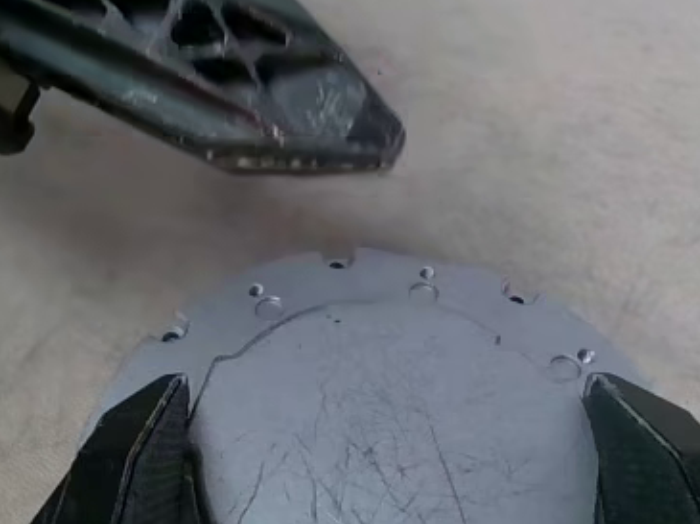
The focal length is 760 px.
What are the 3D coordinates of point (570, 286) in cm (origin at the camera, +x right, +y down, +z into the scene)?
(4.9, 0.6, 17.2)

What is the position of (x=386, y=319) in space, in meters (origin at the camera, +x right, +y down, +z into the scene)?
(0.006, 0.009, 0.119)

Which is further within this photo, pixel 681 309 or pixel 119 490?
pixel 681 309

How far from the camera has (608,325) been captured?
164mm

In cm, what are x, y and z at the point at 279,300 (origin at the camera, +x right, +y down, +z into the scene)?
(-1.1, 0.6, 12.2)

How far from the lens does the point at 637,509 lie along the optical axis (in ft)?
0.293

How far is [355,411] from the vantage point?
0.106 meters

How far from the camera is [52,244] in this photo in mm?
171

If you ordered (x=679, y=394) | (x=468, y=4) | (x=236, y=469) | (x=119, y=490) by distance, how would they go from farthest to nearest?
1. (x=468, y=4)
2. (x=679, y=394)
3. (x=236, y=469)
4. (x=119, y=490)

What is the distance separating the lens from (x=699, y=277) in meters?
0.178

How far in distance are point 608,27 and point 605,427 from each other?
0.639 feet

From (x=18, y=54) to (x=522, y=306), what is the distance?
8.9cm

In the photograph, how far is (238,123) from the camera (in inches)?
4.39

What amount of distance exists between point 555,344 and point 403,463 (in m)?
0.035

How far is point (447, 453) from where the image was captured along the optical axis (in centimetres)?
10.1

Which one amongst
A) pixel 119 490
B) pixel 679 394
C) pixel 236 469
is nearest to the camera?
pixel 119 490

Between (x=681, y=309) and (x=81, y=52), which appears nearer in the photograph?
(x=81, y=52)

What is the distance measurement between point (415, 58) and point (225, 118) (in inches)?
5.51

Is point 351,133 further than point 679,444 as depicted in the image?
Yes

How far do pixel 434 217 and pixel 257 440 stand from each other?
97 millimetres

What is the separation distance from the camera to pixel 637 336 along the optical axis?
163 mm

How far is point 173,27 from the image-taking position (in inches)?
4.14

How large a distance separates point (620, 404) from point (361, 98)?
57mm
